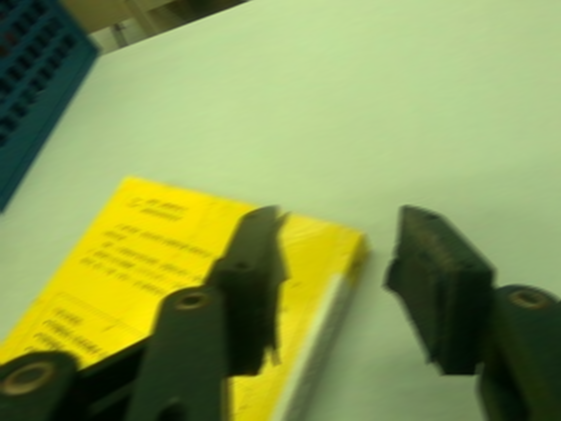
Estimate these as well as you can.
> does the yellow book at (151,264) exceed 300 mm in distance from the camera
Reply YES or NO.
NO
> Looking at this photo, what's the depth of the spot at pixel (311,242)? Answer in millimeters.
155 mm
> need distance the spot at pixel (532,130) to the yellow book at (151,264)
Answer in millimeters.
183 mm
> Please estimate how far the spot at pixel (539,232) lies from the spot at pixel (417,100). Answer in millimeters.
96 mm
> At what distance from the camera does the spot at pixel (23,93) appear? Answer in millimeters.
349 mm
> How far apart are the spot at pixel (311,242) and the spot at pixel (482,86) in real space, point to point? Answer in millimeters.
125 mm
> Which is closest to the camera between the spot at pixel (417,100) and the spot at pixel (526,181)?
The spot at pixel (526,181)
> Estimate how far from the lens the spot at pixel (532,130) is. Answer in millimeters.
163 mm
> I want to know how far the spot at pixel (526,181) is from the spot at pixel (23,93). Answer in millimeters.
394 mm
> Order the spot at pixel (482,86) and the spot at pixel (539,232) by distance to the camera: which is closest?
The spot at pixel (539,232)
